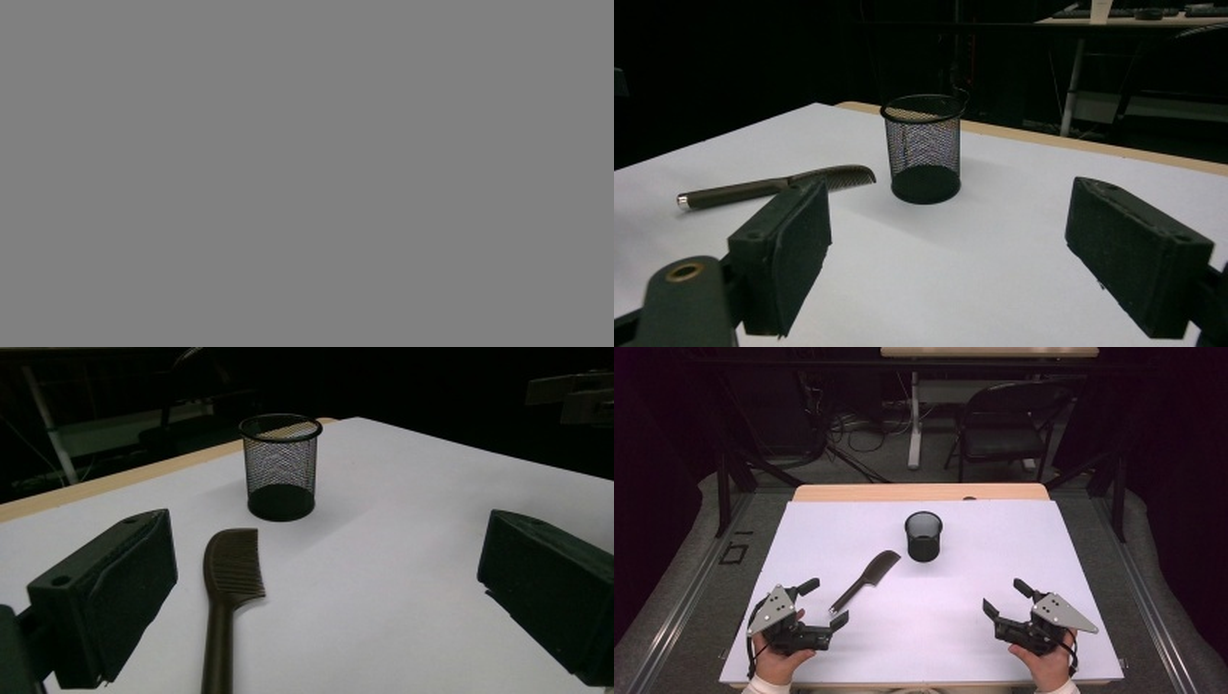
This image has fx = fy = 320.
farther one between the dark comb seen at (224, 585) and the surface at (425, 447)	the surface at (425, 447)
shallower of the surface at (25, 432) and the surface at (400, 570)	the surface at (400, 570)
estimated 3D distance, the surface at (267, 669) to the dark comb seen at (224, 585)	3.2 in
